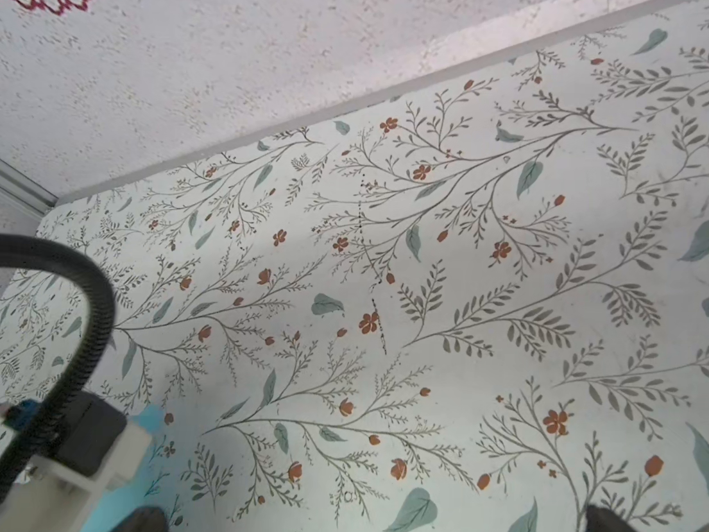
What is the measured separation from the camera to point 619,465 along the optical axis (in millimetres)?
208

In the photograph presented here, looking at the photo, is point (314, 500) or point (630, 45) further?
point (630, 45)

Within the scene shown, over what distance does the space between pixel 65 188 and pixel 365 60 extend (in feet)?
1.862

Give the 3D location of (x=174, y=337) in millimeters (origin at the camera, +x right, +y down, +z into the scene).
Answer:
(-173, 66, 424)

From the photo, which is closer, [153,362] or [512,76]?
[512,76]

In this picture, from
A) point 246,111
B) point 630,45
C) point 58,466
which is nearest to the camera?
point 58,466

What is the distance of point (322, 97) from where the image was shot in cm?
51.2

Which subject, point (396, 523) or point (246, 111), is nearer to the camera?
point (396, 523)

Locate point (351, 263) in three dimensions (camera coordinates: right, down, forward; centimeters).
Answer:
(-0.2, -0.1, 36.1)

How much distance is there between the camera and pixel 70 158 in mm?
681

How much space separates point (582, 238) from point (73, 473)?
308mm

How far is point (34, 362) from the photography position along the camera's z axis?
525 millimetres

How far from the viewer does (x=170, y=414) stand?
1.236 ft

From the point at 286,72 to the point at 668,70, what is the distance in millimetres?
367

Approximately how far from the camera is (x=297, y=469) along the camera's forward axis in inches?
11.58

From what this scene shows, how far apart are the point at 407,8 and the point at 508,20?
9.6cm

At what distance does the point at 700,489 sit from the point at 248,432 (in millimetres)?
281

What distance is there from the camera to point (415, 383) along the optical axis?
0.282 meters

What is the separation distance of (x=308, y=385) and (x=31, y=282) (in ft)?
1.712

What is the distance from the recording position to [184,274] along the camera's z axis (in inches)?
18.30

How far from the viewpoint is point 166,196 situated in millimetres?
559

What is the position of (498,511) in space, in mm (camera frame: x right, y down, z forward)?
(78, 125, 224)

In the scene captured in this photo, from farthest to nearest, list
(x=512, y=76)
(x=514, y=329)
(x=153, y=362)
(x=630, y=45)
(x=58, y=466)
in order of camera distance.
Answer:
1. (x=153, y=362)
2. (x=512, y=76)
3. (x=630, y=45)
4. (x=514, y=329)
5. (x=58, y=466)
